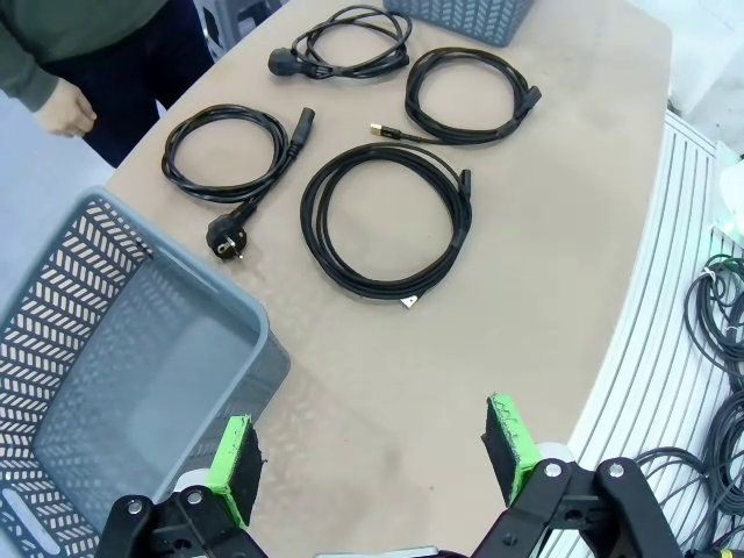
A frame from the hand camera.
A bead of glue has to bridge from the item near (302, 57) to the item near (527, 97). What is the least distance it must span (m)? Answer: 0.01 m
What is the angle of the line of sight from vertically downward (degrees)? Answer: 20°
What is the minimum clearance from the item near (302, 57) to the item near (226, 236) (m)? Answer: 0.05 m
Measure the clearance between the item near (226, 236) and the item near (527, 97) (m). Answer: 0.06 m
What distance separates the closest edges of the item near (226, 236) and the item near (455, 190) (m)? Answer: 0.03 m
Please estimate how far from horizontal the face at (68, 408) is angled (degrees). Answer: 1°
